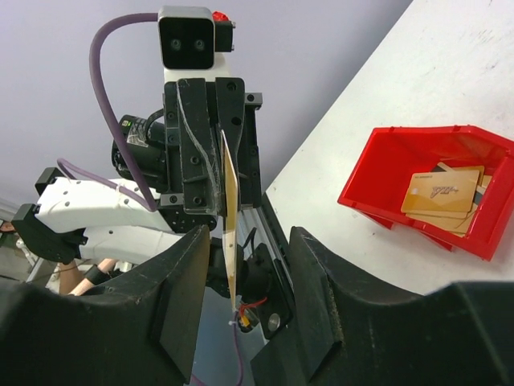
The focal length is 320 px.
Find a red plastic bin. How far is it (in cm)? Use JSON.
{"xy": [397, 152], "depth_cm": 43.8}
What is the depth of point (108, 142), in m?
0.693
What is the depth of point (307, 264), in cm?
10.1
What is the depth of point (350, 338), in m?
0.058
